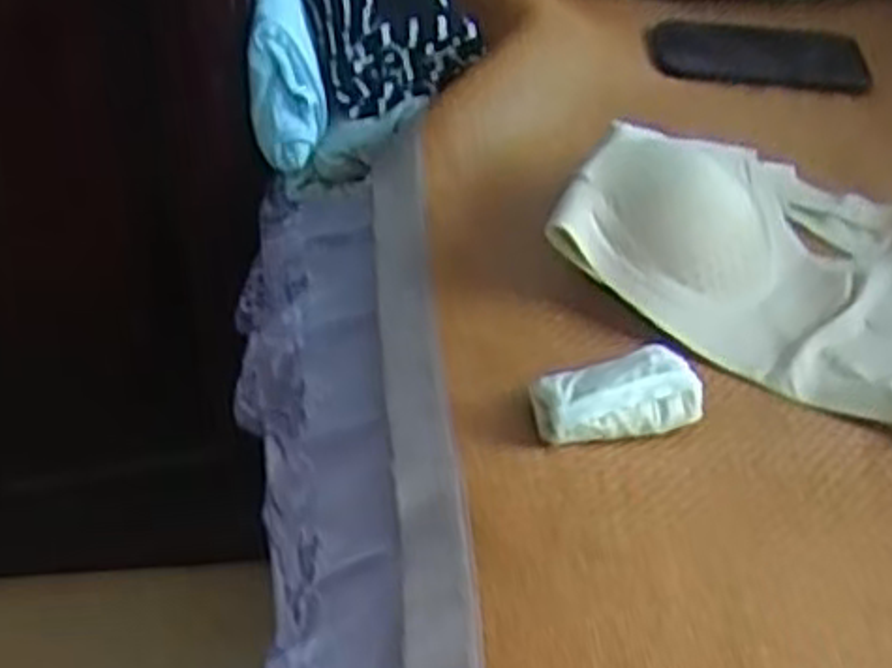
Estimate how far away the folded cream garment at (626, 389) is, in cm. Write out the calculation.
Endpoints: (534, 426), (700, 377)
Real size ≈ 10.2 cm
Size in pixels = √((700 − 534)² + (426 − 377)²) = 173 px
Focal length ≈ 1170 px
Distance from the camera = focal length × real size / size in pixels = 1170 × 10.2 / 173 = 69.0 cm
